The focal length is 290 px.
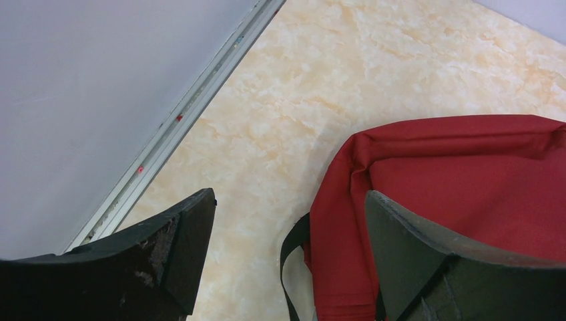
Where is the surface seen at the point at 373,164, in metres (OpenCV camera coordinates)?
(0.097, 0.005, 0.327)

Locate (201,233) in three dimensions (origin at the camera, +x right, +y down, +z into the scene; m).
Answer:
(-0.038, 0.033, 0.129)

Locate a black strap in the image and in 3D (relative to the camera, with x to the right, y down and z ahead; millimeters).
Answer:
(292, 247), at (5, 104, 346)

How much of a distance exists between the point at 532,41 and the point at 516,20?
4.6cm

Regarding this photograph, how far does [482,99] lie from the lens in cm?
44.7

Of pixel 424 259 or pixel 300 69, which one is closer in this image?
pixel 424 259

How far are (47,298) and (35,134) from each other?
0.280 m

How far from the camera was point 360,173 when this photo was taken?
32.9cm

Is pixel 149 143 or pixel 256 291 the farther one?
pixel 149 143

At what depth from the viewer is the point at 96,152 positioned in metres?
0.337

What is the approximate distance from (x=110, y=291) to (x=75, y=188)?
341mm

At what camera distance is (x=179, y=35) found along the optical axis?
370mm

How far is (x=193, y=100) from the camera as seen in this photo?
0.439m

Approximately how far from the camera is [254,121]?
40.3 centimetres

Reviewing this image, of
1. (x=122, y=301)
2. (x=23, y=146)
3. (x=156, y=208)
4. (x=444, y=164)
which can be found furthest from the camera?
(x=156, y=208)

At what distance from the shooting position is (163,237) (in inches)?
3.58

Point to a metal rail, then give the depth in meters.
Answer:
[193, 106], 0.429 meters

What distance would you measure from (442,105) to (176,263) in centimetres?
45.1

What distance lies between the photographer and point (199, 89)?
44.5 centimetres
